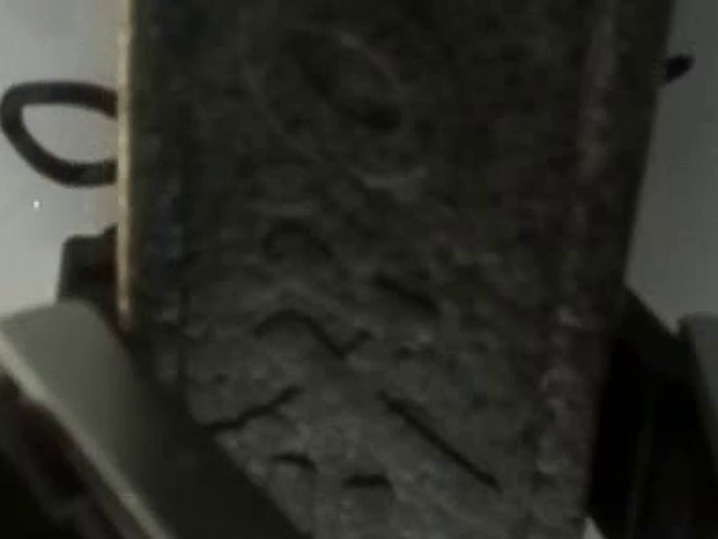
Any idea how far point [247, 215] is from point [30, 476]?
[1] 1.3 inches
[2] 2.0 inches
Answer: 1
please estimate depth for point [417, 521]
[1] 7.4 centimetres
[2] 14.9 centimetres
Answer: 2
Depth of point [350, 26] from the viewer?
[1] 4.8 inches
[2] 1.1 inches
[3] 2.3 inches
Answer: 1
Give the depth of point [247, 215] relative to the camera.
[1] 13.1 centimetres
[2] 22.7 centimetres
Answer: 1
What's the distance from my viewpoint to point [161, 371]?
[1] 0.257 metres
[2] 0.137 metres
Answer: 2
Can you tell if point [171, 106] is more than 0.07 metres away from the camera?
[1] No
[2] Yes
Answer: 2
